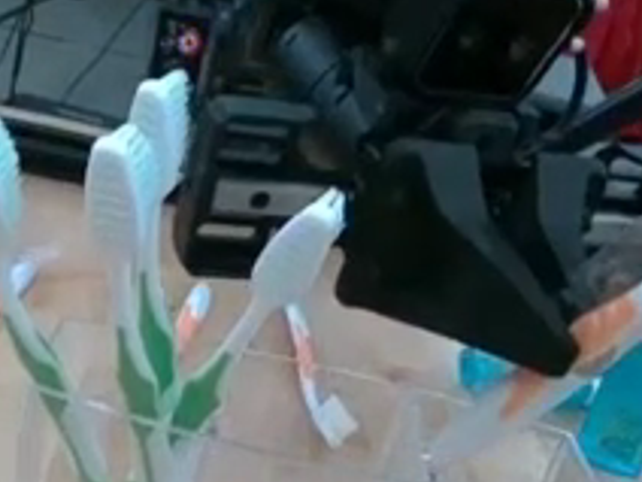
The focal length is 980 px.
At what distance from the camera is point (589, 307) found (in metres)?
0.26

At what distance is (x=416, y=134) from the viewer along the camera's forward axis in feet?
1.03

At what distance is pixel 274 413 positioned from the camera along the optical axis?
50.0cm

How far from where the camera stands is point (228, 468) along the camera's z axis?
0.43 metres

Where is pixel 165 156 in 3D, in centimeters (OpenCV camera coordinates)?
(-4.7, -2.5, 29.6)

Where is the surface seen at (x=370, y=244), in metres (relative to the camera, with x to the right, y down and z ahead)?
(0.014, 0.002, 0.306)

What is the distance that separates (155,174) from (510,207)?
0.11 meters

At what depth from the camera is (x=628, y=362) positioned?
0.51 metres

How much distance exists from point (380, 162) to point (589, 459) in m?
0.29

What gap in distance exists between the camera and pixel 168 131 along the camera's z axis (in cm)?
29.5

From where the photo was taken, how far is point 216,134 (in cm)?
31.5

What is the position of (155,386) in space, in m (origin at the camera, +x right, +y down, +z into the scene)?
(-0.054, 0.047, 0.315)

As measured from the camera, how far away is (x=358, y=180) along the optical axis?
31.1 cm

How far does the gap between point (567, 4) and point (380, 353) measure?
33.0 centimetres

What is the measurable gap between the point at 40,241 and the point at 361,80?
353 mm

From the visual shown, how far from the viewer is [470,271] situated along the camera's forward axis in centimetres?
28.4
